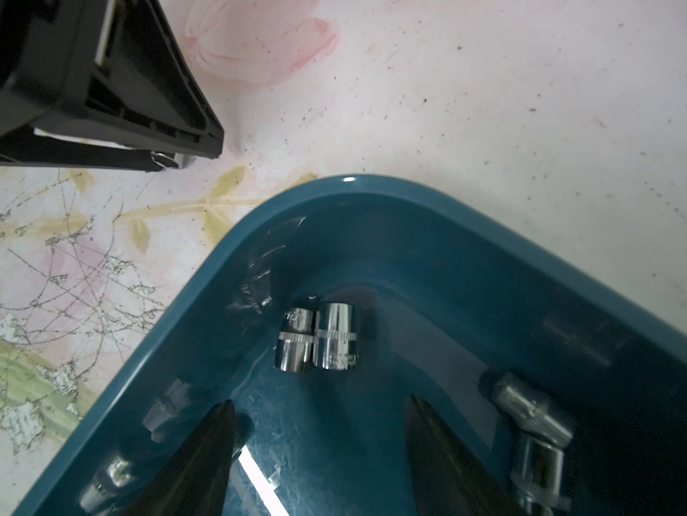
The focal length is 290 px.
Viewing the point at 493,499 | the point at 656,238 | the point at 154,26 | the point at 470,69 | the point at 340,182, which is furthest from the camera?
the point at 470,69

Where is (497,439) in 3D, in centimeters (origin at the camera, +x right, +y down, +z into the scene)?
(6.1, 6.8, 12.4)

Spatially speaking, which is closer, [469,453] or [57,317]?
[469,453]

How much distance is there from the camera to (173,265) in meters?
0.15

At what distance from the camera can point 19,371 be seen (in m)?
0.15

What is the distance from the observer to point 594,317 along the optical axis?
7.5 centimetres

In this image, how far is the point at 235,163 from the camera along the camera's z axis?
0.538 ft

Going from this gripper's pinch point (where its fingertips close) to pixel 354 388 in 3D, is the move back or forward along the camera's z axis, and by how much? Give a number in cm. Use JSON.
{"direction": "forward", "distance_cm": 3.6}

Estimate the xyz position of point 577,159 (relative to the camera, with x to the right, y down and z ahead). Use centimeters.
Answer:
(11.1, -4.4, 14.9)

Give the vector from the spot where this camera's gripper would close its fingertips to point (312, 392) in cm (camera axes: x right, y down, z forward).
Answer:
(-0.6, 0.8, 3.7)

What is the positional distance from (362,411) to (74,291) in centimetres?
17.5

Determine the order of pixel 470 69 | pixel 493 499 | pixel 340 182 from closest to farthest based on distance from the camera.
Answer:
1. pixel 493 499
2. pixel 340 182
3. pixel 470 69

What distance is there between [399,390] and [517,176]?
0.11 m

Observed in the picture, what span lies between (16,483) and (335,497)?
0.17 meters

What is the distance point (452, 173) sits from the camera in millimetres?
152

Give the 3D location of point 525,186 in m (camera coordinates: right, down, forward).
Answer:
(0.087, -0.032, 0.148)

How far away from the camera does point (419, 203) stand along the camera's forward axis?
80 mm

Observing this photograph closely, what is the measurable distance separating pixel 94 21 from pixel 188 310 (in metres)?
0.08

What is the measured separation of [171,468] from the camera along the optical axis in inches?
2.50

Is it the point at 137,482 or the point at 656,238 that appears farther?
the point at 656,238

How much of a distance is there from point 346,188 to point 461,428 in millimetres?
106

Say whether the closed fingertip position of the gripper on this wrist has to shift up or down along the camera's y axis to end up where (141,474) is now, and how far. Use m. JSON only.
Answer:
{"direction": "down", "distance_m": 0.031}

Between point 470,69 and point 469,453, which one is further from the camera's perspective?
point 470,69

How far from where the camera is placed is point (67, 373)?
146 mm

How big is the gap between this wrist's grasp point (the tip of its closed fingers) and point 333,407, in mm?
38

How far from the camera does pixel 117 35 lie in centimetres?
9.2

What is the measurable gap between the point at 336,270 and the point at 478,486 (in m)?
0.09
